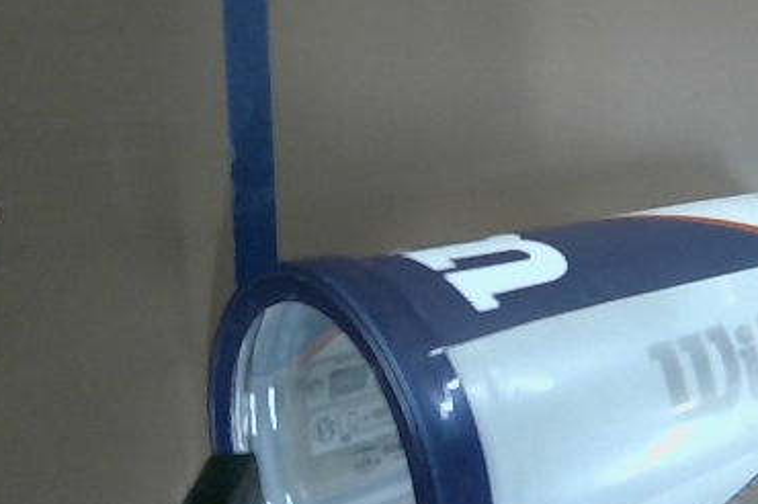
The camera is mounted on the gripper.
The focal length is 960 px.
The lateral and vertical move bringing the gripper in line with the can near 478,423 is 1.2 cm to the left and 1.1 cm up.
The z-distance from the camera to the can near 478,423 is 15.1 cm.
